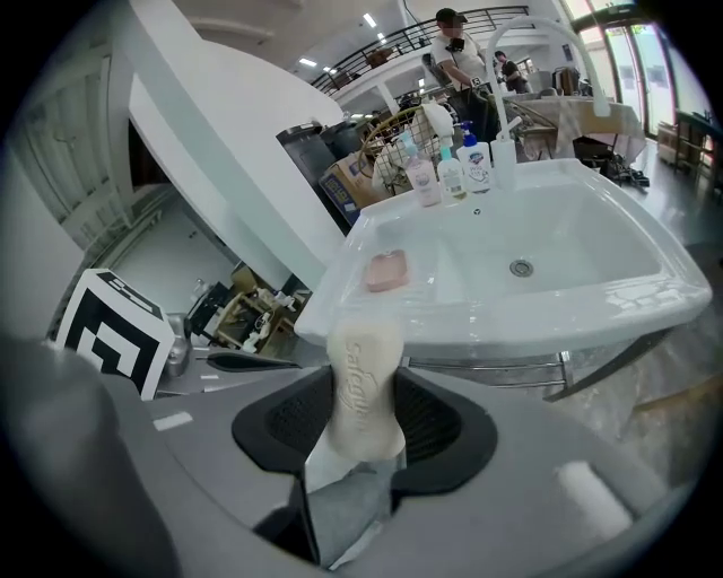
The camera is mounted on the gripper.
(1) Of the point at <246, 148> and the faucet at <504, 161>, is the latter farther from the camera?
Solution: Nope.
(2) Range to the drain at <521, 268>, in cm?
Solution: 34.6cm.
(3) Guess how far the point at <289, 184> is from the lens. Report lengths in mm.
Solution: 592mm or so.
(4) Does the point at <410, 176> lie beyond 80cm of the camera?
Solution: Nope.
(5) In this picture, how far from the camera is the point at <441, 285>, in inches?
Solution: Close to 12.6in.
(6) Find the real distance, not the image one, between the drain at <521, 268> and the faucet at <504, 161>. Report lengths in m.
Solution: ~0.263m
